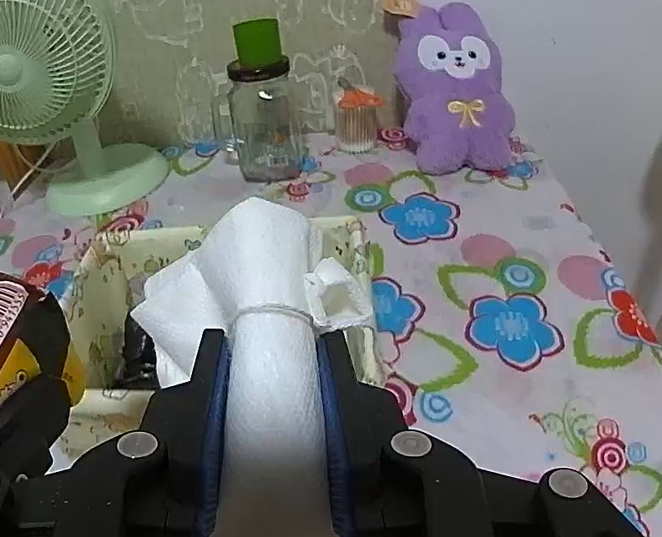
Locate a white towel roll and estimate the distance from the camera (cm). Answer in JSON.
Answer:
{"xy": [276, 363], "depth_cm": 10.0}

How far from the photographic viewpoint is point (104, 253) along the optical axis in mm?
353

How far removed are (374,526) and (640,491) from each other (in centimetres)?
30.1

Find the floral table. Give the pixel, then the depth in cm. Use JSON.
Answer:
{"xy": [510, 313], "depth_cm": 41.0}

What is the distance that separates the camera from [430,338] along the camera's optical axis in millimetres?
398

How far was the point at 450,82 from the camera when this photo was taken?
564 mm

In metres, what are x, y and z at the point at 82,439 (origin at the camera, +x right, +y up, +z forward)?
(-0.141, -0.103, 0.264)

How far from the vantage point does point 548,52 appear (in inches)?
25.70

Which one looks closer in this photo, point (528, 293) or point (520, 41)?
point (528, 293)

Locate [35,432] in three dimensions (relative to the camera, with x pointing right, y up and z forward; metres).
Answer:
(-0.073, -0.044, 0.111)

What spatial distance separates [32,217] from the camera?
58.6cm

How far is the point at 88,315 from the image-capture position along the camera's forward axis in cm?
32.6

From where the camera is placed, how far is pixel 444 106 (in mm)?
568

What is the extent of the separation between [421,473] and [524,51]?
2.361 ft

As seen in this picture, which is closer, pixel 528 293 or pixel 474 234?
pixel 528 293

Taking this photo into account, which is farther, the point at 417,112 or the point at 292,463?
the point at 417,112

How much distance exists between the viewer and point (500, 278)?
1.461ft

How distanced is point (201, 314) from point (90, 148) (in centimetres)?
56.9

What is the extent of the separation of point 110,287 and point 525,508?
34.9cm
